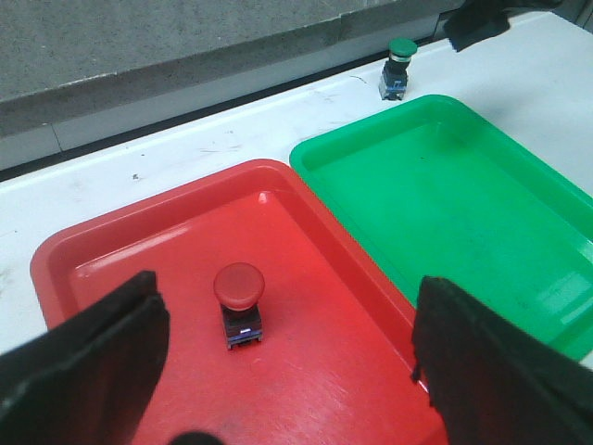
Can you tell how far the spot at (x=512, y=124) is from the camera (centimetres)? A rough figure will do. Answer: Approx. 62 centimetres.
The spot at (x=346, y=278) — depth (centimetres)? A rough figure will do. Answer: Approx. 42 centimetres.
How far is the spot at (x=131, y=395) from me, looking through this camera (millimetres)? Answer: Approx. 91 millimetres.
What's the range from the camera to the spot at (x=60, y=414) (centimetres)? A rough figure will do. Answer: Approx. 7 centimetres.
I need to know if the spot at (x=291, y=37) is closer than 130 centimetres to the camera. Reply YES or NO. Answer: YES.
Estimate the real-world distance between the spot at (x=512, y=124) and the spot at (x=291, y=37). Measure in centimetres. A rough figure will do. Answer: Approx. 32 centimetres.
